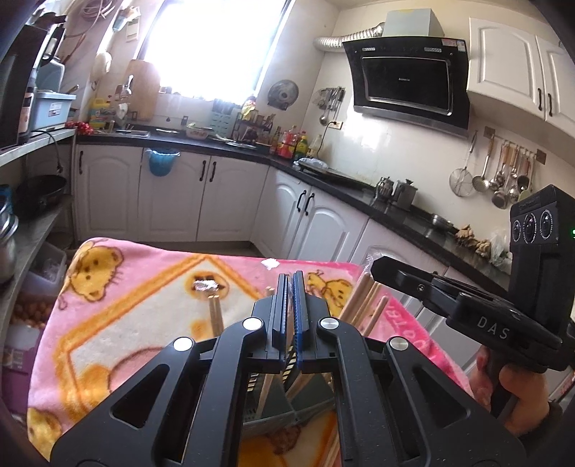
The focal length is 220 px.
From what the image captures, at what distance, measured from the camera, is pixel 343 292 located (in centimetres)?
54.6

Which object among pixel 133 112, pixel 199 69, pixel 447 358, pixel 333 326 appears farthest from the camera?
pixel 199 69

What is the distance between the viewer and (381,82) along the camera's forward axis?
3.799 feet

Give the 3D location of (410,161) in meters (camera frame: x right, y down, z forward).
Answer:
(0.798, -0.439, 1.226)

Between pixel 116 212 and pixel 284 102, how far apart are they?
1.638 meters

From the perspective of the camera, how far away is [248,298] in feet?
1.391

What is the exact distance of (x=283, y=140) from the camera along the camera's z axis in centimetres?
168.8

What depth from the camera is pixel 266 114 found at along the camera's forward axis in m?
1.782

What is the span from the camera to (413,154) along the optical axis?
3.952 feet

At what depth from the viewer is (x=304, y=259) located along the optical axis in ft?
3.965

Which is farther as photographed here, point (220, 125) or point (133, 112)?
point (220, 125)

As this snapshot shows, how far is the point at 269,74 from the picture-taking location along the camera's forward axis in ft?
5.329

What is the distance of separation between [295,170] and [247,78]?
3.719 feet

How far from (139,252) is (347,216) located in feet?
2.727

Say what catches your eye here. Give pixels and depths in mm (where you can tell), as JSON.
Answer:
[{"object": "grey utensil holder", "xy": [288, 413], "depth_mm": 144}, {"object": "shiny bowl", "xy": [207, 286], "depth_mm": 420}, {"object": "pink cartoon-bear blanket", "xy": [143, 287], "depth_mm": 346}, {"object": "black countertop", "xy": [359, 187]}]

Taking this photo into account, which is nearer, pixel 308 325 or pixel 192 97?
pixel 308 325

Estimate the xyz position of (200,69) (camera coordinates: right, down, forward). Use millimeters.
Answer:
(-708, -1311, 1367)

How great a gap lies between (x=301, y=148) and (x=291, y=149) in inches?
4.80
